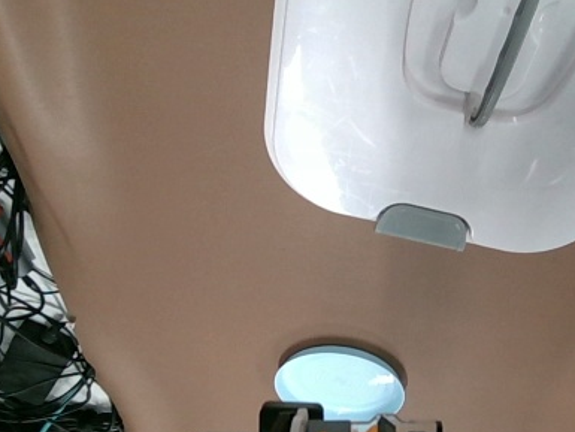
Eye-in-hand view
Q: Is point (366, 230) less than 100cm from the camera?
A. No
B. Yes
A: B.
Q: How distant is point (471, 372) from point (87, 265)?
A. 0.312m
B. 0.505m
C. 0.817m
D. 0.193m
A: B.
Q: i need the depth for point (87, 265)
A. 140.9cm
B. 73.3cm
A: B.
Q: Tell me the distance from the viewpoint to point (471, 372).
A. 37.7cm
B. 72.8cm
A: B.
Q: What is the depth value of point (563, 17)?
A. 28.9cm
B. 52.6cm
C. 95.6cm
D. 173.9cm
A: A.
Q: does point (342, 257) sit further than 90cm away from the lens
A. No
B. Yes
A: A.
